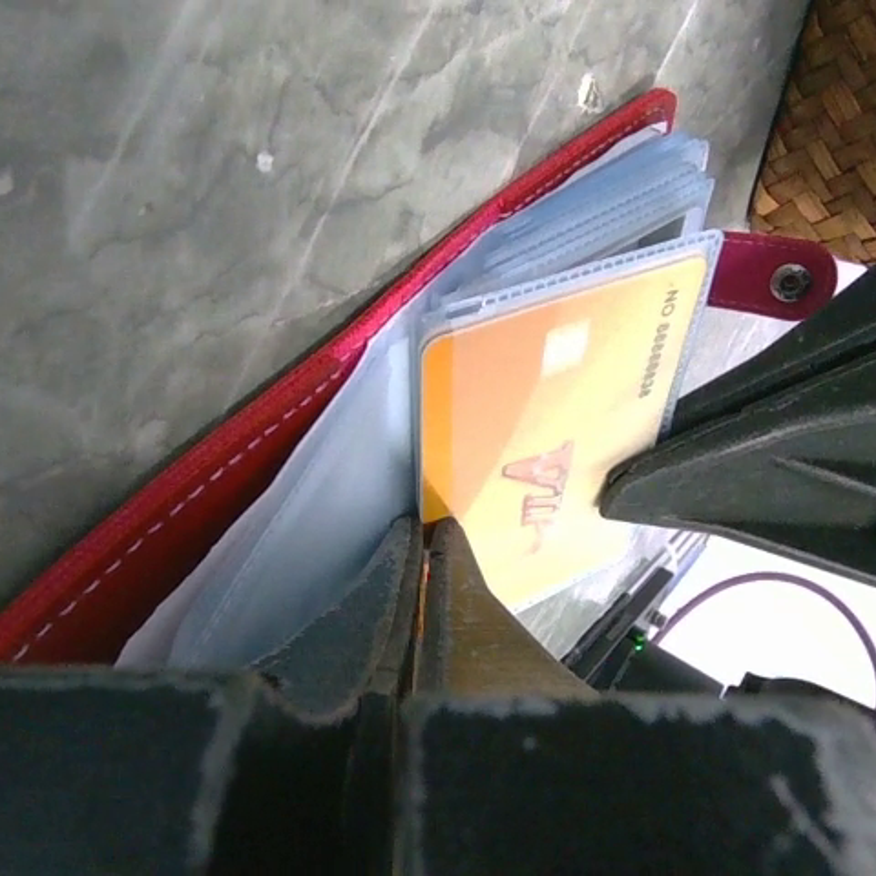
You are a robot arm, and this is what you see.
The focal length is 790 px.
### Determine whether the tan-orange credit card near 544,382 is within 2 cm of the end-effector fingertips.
Nope.

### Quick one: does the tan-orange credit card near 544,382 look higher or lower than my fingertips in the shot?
Higher.

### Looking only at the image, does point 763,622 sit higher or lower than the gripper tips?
Lower.

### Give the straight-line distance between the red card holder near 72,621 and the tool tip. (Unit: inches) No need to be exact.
Approximately 3 in.

